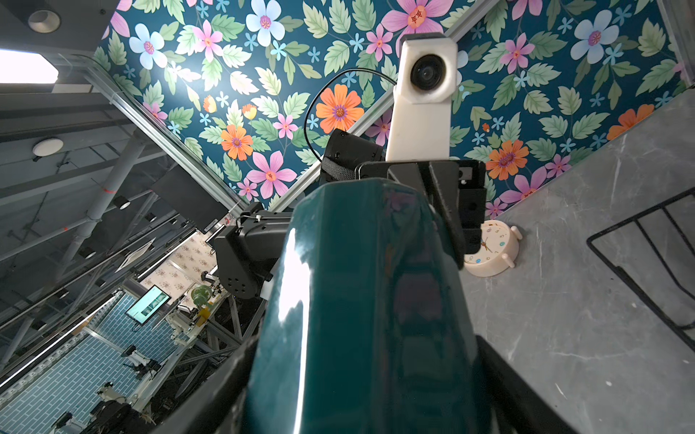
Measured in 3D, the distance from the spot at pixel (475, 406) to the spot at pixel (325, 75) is 63.9 centimetres.
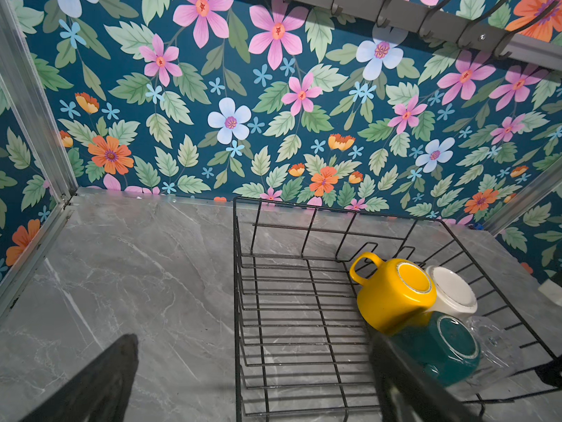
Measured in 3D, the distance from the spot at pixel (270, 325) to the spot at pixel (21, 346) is 34.6 centimetres.
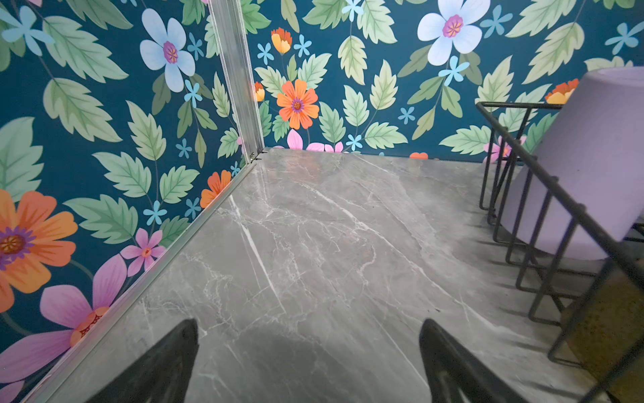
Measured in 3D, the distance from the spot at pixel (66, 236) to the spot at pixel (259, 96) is 36.5 centimetres.
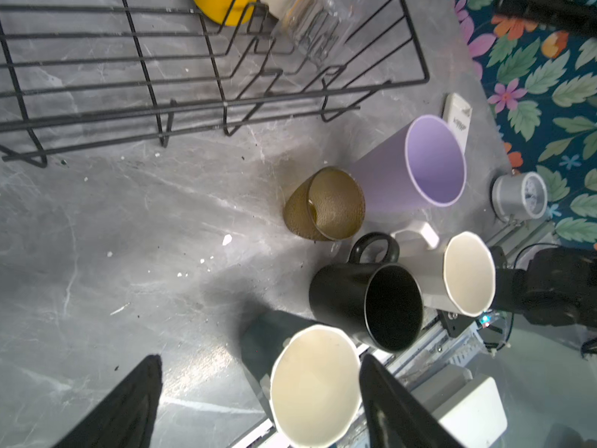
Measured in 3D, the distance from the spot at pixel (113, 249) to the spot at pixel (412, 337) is 31.1 centimetres.
